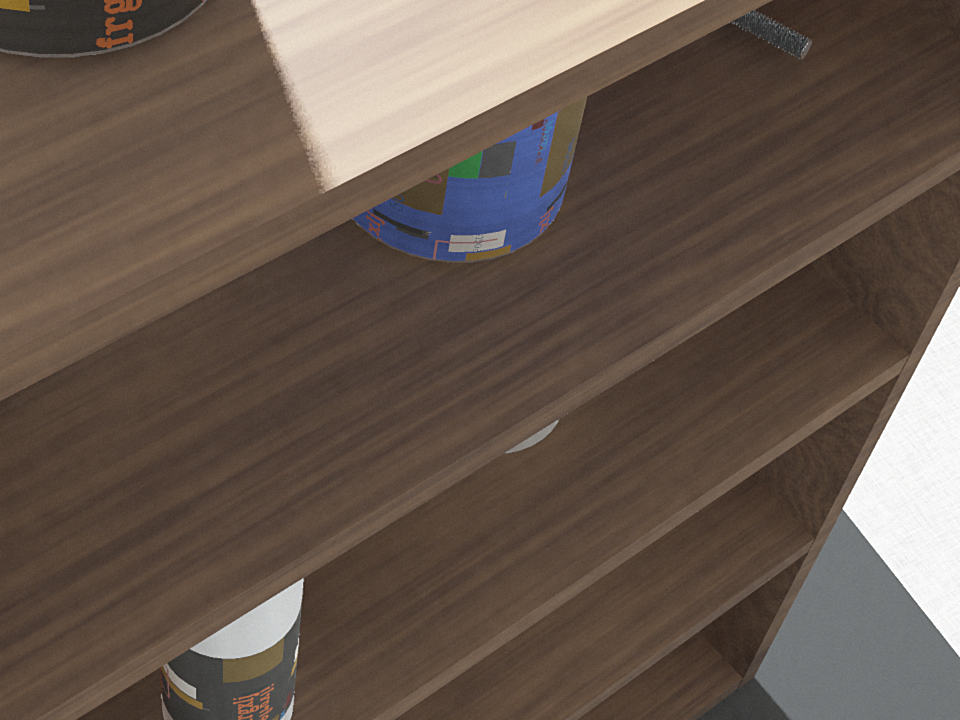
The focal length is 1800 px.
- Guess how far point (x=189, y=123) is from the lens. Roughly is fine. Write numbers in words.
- thirty-seven centimetres
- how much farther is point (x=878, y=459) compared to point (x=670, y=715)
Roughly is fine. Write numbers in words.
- one hundred centimetres
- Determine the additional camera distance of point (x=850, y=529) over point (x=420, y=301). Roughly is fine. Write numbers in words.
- fifty-one centimetres
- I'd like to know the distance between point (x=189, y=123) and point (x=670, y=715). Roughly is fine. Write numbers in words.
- sixty-four centimetres
